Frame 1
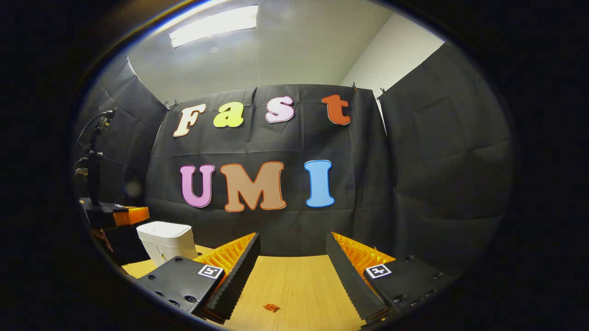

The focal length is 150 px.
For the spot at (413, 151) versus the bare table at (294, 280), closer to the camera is the bare table at (294, 280).
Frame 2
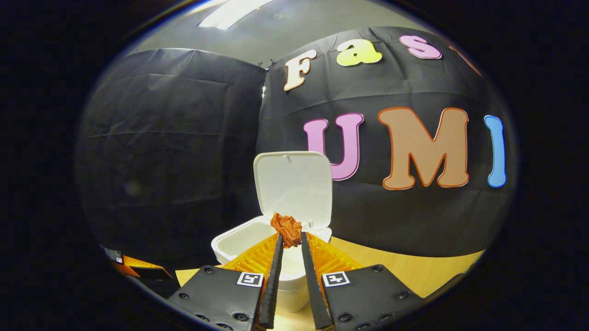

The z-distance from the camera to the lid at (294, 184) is 13.1in.
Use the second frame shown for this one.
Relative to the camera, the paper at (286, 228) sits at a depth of 6.0in.
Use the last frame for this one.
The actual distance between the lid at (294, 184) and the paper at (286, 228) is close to 7.4in.
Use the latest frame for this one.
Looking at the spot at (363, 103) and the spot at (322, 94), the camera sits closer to the spot at (363, 103).
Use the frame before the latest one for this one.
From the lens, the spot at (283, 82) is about 74.9in away.
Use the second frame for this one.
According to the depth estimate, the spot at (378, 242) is 19.9in from the camera.
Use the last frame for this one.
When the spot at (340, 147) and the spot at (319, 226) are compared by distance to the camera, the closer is the spot at (319, 226).
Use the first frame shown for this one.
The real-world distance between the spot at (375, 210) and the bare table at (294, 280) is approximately 25.0in.
